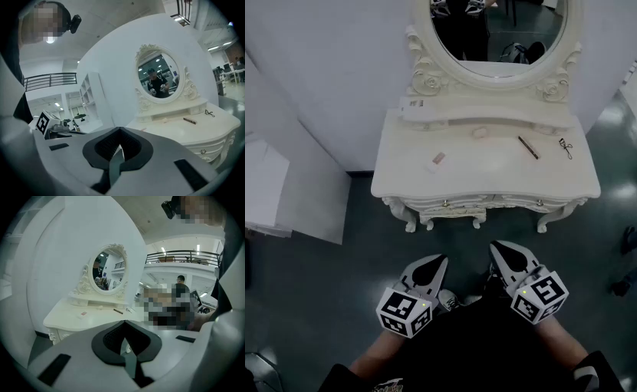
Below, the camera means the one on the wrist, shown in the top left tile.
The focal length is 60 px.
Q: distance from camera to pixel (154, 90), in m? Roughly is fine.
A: That's 0.62 m.
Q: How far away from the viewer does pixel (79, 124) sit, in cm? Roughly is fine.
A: Around 179 cm.
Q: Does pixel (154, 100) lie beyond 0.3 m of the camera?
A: Yes
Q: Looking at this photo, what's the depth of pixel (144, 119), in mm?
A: Looks like 593 mm.
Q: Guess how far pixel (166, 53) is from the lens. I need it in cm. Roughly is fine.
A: 42 cm.
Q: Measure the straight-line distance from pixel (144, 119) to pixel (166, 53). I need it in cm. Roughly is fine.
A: Roughly 76 cm.
